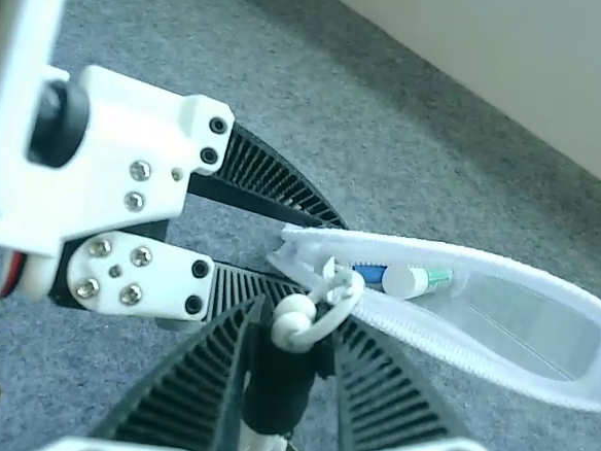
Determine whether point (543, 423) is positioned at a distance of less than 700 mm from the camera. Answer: yes
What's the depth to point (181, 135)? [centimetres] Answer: 13.9 cm
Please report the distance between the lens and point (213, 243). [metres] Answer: 0.334 m
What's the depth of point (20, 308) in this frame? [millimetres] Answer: 282 mm
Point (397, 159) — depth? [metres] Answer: 0.426 m
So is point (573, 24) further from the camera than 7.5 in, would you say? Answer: yes
